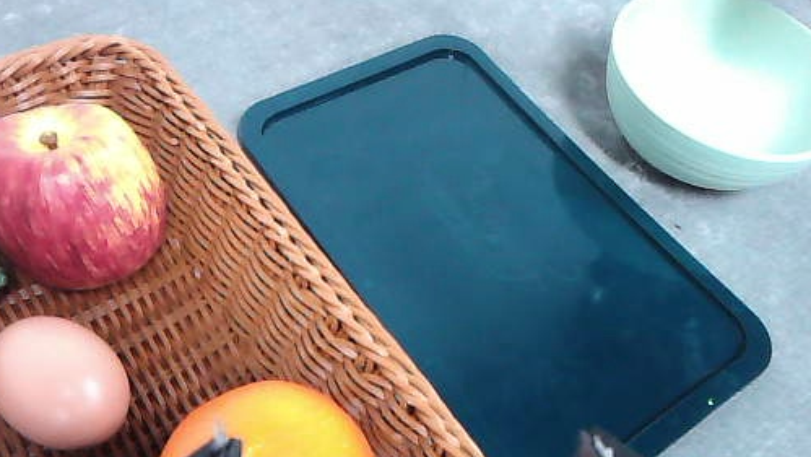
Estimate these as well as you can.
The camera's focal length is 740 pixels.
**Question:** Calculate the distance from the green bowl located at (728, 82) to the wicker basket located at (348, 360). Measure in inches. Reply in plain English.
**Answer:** The estimated distance from the wicker basket located at (348, 360) to the green bowl located at (728, 82) is 13.9 inches.

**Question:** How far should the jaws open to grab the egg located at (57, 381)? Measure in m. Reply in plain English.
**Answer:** Side to side, the width of the egg located at (57, 381) is about 0.056 meters.

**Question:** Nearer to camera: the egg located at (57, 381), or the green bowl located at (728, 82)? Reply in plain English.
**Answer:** Of the egg located at (57, 381) and the green bowl located at (728, 82), the camera is closer to the egg.

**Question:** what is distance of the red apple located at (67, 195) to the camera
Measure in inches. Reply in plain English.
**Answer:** The red apple located at (67, 195) appears at a camera distance of 11.0 inches.

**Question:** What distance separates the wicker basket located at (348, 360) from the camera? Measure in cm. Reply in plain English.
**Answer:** The z-distance from the camera to the wicker basket located at (348, 360) is 28.4 centimeters.

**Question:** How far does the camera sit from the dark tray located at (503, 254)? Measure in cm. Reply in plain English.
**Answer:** The z-distance from the camera to the dark tray located at (503, 254) is 38.3 centimeters.

